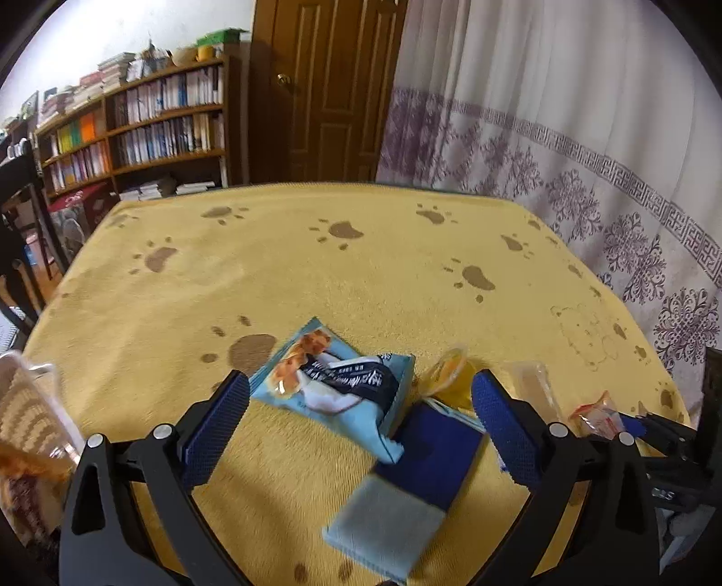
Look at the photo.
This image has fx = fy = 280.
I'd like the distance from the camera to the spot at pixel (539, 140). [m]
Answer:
0.495 m
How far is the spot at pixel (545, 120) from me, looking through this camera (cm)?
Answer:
45.6 cm
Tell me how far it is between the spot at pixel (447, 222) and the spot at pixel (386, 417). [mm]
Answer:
333 mm
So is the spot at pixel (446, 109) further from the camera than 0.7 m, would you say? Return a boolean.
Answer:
true
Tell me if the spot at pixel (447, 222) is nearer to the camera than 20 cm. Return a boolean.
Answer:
false
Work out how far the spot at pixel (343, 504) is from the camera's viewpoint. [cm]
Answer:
12.9 cm
